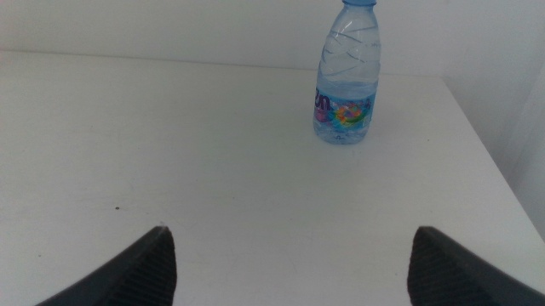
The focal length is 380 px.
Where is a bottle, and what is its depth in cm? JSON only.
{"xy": [347, 76], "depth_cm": 39.3}
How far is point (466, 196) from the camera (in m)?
0.382
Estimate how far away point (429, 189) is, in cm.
38.8
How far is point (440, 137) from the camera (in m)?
0.469
